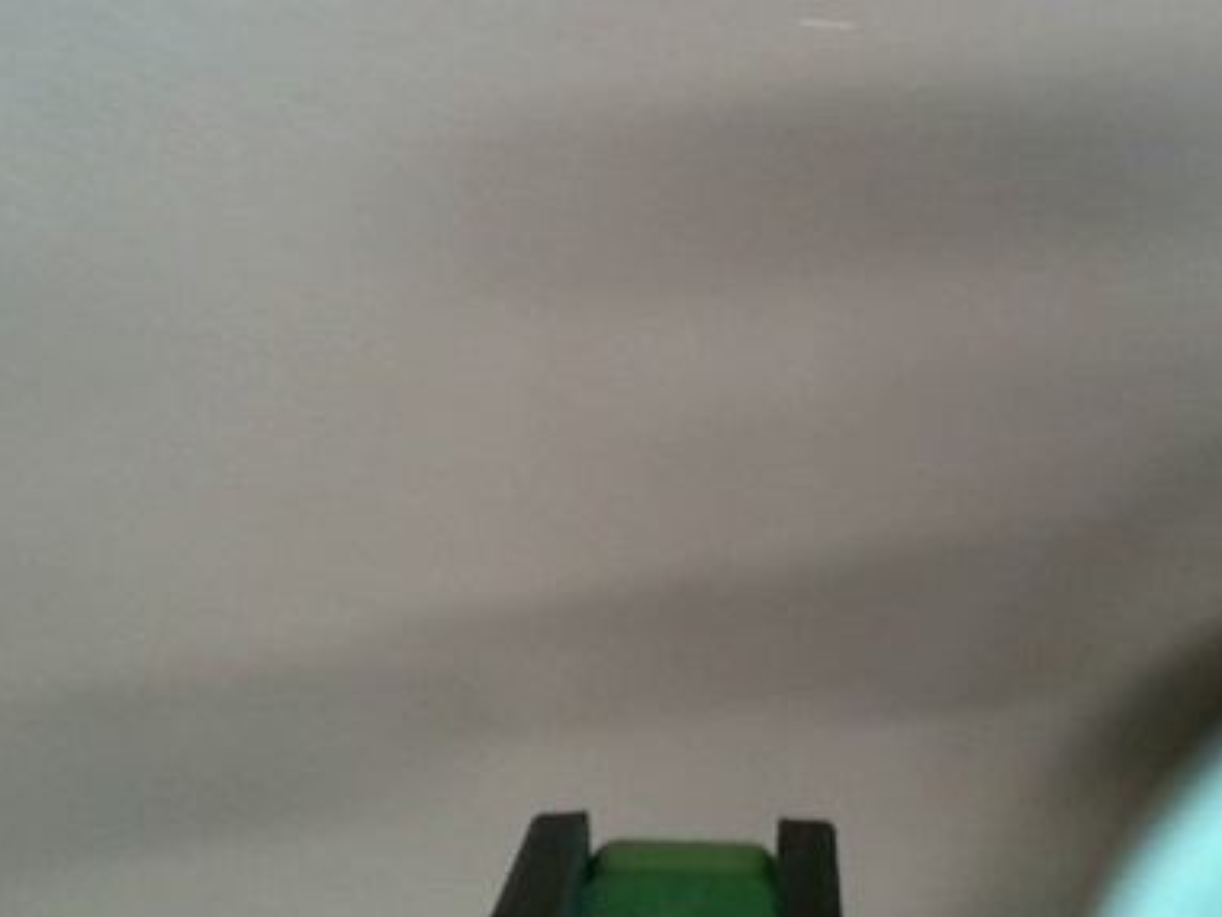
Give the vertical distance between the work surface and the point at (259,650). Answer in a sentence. It's 0.0 centimetres up.
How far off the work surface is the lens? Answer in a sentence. The camera is at 21.6 centimetres.
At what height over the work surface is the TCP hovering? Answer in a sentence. The tips are 8.0 centimetres up.
